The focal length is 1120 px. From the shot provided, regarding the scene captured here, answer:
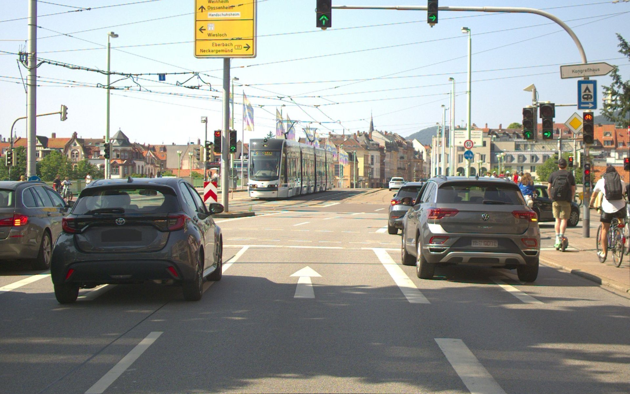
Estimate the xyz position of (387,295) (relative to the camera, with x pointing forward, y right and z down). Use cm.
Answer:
(1439, 95, 129)

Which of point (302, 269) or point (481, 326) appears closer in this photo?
point (481, 326)

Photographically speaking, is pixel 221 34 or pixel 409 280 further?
pixel 221 34

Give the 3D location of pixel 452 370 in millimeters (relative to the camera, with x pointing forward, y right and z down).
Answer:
(8887, 1106, 1394)

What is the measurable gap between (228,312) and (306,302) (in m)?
1.24

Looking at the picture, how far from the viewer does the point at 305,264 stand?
1902cm

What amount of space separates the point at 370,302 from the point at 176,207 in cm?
262

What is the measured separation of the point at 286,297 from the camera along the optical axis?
1390 cm

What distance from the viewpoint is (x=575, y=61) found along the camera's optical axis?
2828 centimetres

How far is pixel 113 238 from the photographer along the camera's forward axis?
12.6 m

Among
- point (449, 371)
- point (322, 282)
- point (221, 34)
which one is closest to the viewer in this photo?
point (449, 371)

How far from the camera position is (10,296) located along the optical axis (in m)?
14.3

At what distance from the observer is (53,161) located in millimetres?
48244

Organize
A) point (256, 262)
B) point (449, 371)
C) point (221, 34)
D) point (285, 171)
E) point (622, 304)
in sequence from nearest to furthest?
point (449, 371) → point (622, 304) → point (256, 262) → point (221, 34) → point (285, 171)

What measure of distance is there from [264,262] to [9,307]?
21.9 feet

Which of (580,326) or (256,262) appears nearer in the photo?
(580,326)

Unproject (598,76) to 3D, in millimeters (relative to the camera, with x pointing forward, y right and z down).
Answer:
(28464, 7228, -2933)

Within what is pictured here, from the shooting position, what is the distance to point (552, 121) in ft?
92.9

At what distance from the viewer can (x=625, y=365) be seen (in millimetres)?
9246

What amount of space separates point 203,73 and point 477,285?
30.8 meters

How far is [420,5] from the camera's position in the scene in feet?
94.0

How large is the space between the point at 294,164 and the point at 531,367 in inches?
2259

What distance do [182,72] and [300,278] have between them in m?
29.8
